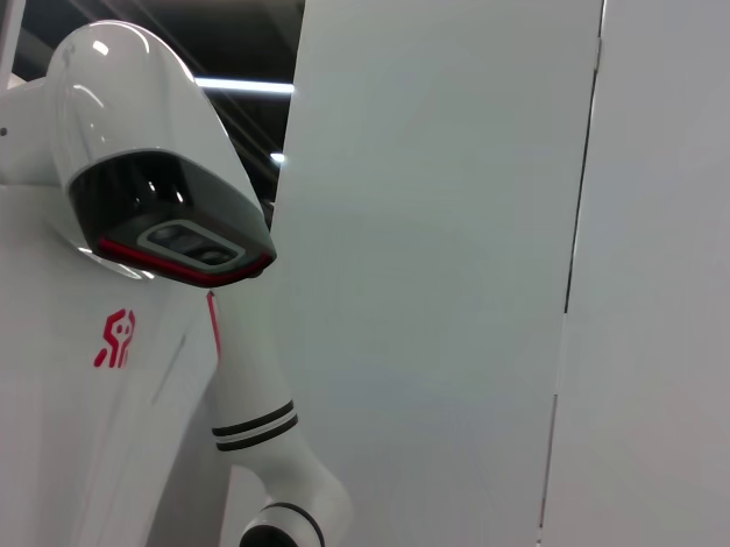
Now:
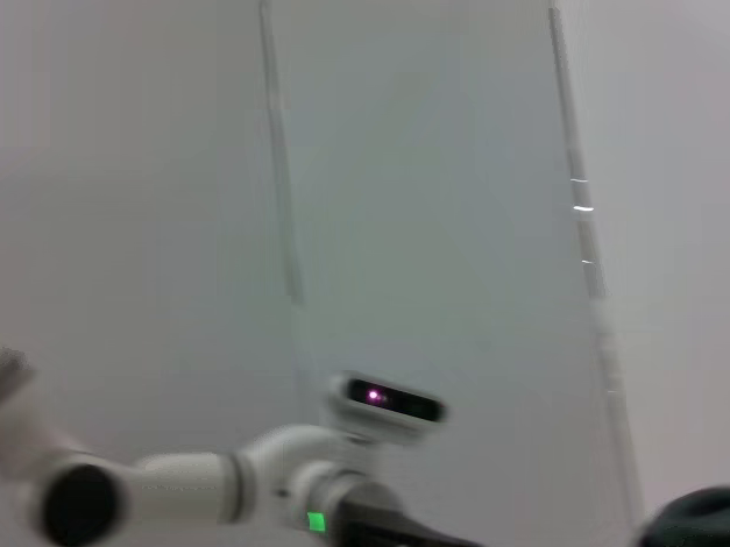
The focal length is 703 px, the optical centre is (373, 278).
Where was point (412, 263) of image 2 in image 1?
[689, 354]
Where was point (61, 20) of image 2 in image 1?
[394, 73]
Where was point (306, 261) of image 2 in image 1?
[573, 329]
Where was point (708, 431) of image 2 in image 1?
out of view
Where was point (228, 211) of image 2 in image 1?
[506, 266]
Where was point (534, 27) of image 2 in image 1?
out of view
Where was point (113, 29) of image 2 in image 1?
[437, 84]
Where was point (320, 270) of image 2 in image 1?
[586, 341]
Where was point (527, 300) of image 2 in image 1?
out of view
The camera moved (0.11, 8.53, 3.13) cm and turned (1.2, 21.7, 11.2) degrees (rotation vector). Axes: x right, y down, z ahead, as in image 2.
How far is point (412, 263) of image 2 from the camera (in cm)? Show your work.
In image 1: (689, 354)
Lens distortion: small
With the camera's turn undone = (689, 354) rotated by (-1.2, -21.7, -11.2) degrees = (415, 329)
Parallax in y = 329 - 263 = 66 px
Pixels from centre = 329 - 278 = 51 px
Depth = (focal length * move down - pixels from centre * move ahead) / parallax = (703 * 8.53 - 51 * 3.13) / 66 = (5996.59 - 159.63) / 66 = 5836.96 / 66 = 88.4 cm
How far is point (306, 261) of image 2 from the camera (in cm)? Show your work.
In image 1: (573, 329)
Lens distortion: small
With the camera's turn undone = (573, 329) rotated by (-1.2, -21.7, -11.2) degrees = (310, 329)
Parallax in y = 329 - 261 = 68 px
Pixels from centre = 329 - 278 = 51 px
Depth = (focal length * move down - pixels from centre * move ahead) / parallax = (703 * 8.53 - 51 * 3.13) / 68 = (5996.59 - 159.63) / 68 = 5836.96 / 68 = 85.8 cm
